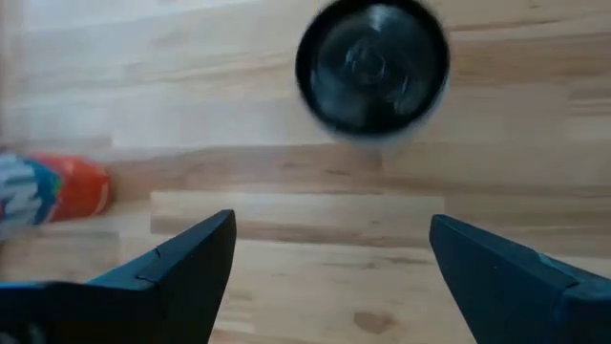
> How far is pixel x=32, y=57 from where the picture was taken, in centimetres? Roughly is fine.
Approximately 35 centimetres.
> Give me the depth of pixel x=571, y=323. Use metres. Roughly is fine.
It's 0.06 metres away.
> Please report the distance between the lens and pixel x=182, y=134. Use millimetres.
Close to 306 millimetres.
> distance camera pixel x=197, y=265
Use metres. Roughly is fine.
0.08 metres, roughly.
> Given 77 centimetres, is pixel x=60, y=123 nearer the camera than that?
Yes.
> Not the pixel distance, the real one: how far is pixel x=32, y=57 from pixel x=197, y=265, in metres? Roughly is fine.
That's roughly 0.43 metres.
